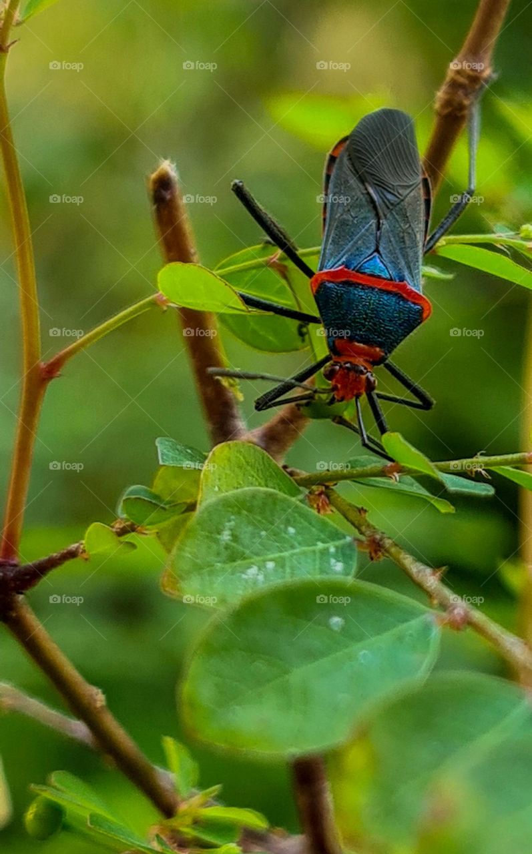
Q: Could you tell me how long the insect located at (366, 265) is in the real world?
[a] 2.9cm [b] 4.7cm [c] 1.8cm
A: c
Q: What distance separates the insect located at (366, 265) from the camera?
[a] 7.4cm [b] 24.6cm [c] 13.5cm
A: a
